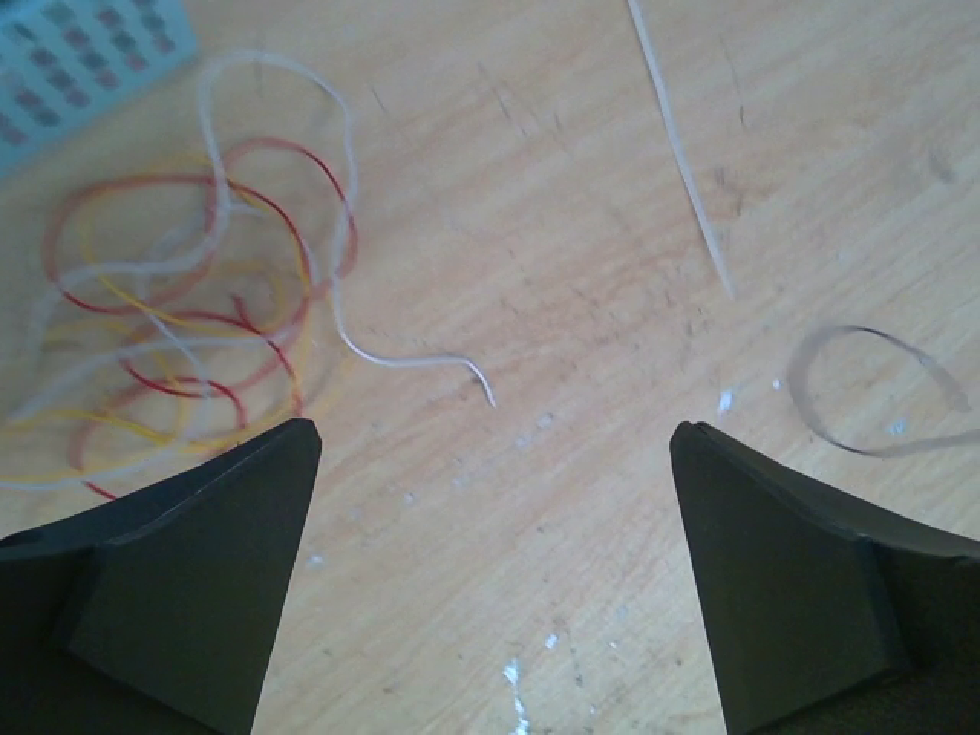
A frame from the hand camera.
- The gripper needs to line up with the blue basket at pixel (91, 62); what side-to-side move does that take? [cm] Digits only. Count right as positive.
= -16
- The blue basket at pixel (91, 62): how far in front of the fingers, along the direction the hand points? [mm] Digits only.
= 171
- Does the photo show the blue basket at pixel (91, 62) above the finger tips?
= yes
